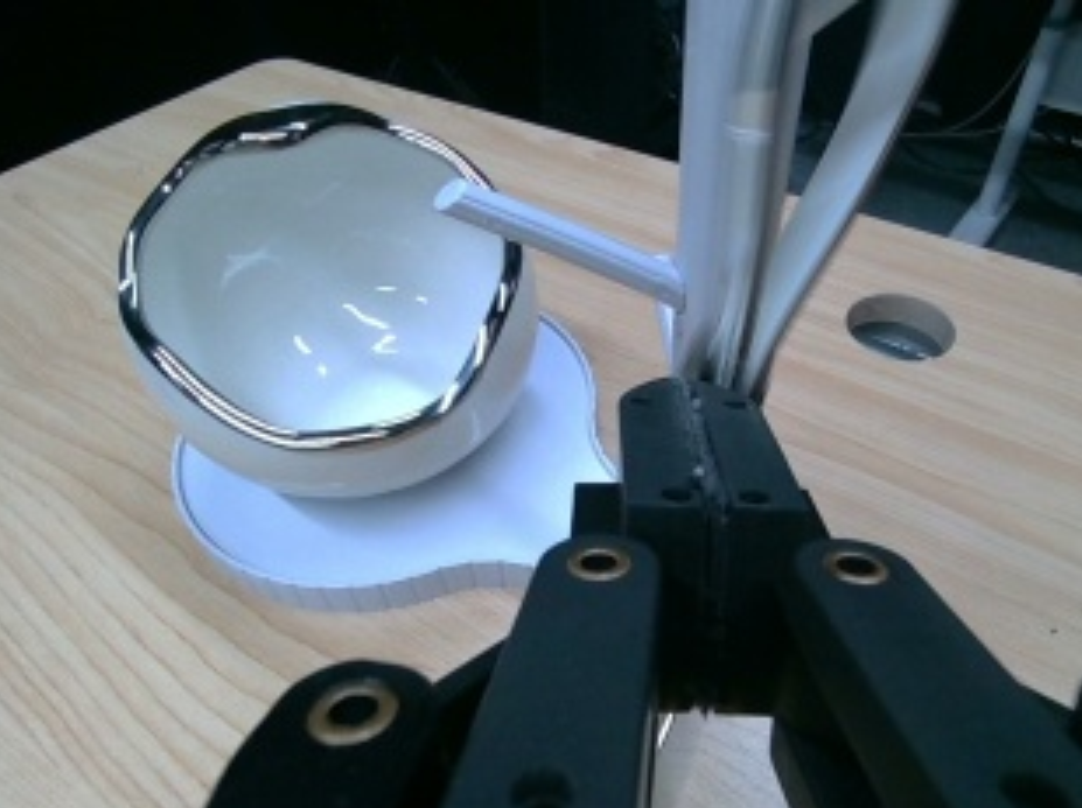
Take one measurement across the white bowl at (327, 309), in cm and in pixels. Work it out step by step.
Actual size ≈ 12.5 cm
Opposite edges: (240, 121), (411, 481)
Size in pixels = √((411 − 240)² + (481 − 121)²) = 399 px
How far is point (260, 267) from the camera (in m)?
0.276
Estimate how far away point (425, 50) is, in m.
1.419
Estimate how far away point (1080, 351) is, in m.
0.340
